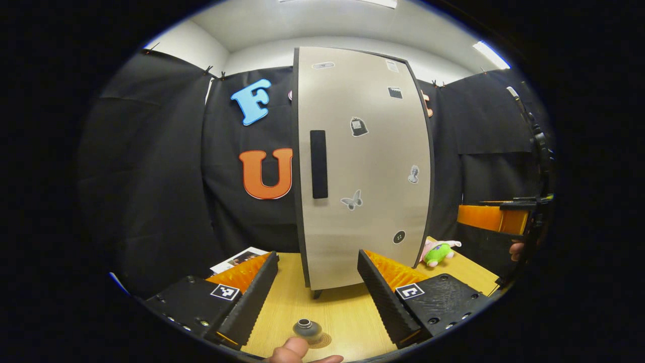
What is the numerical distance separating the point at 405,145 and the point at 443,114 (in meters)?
1.14

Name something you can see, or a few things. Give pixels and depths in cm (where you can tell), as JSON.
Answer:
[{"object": "beige cabinet", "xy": [362, 166], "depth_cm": 36.2}, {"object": "booklet", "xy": [239, 258], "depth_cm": 53.7}, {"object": "small grey bottle", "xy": [307, 327]}, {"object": "round brown coaster", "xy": [322, 342]}]

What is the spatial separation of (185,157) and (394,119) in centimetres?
94.8

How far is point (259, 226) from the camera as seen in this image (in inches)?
31.91

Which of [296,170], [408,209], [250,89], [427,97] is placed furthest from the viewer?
[427,97]

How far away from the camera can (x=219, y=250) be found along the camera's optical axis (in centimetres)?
78.3

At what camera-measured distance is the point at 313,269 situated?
0.37 metres

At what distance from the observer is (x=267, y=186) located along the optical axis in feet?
2.66

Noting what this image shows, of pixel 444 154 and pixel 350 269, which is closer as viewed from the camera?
pixel 350 269

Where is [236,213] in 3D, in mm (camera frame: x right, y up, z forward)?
(-467, -187, 795)

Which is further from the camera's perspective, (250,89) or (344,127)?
(250,89)

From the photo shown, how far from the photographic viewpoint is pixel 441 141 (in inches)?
37.20

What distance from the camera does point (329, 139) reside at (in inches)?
13.50

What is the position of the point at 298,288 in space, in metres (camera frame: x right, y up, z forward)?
(-0.089, -0.476, 0.511)

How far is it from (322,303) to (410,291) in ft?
1.77

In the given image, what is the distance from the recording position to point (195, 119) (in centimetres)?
65.3

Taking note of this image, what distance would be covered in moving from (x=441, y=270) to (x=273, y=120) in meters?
1.22

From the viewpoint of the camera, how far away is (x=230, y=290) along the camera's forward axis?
0.223ft
